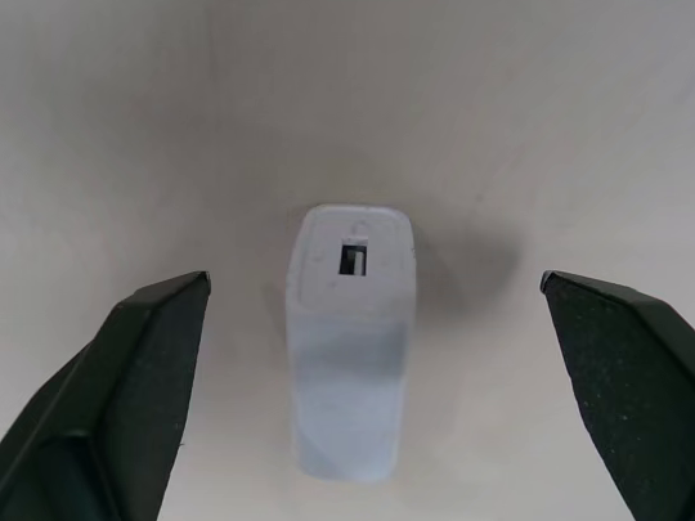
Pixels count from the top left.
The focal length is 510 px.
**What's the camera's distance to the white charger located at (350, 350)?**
9 centimetres

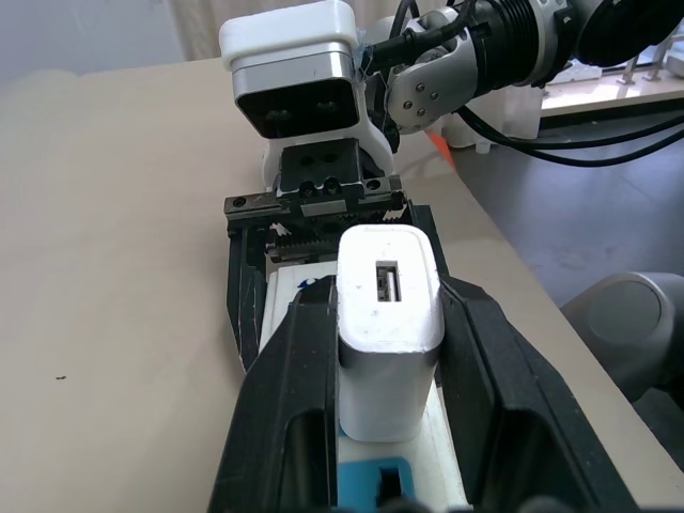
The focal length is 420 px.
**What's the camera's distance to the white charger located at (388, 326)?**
9 centimetres

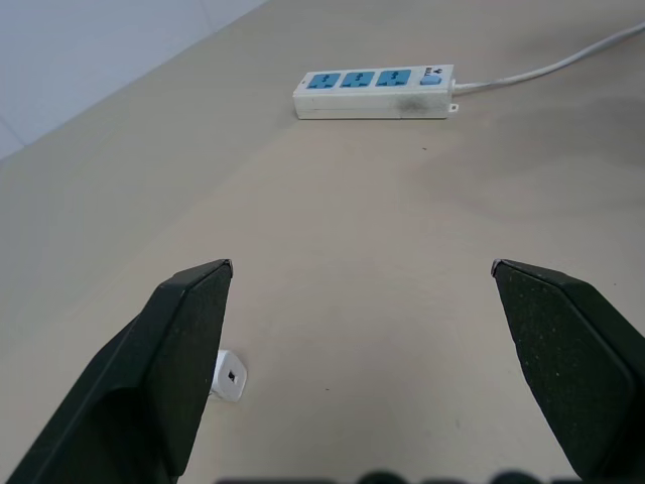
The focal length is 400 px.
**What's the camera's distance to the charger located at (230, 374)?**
24 centimetres

